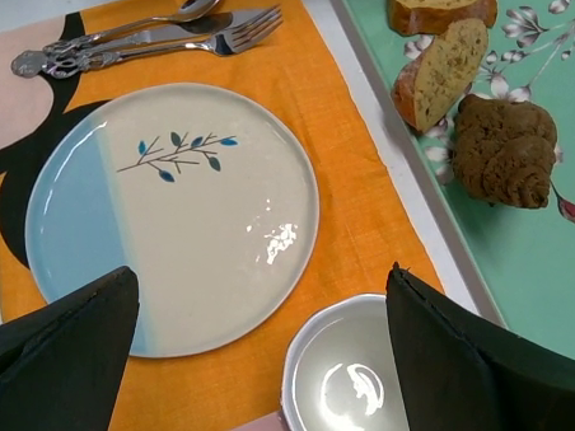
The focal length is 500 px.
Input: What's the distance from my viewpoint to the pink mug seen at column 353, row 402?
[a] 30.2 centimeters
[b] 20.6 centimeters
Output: [a] 30.2 centimeters
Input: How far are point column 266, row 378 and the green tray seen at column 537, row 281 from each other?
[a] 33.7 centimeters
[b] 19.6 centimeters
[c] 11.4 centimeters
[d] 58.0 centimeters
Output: [b] 19.6 centimeters
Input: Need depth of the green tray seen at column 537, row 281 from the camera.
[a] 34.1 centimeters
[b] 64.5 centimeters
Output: [a] 34.1 centimeters
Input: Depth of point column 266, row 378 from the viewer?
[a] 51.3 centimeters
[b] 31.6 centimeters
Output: [b] 31.6 centimeters
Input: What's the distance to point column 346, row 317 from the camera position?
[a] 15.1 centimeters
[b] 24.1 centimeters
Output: [b] 24.1 centimeters
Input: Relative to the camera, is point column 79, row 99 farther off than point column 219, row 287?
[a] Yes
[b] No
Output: [a] Yes
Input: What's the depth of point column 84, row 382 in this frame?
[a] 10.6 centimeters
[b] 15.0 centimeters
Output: [a] 10.6 centimeters
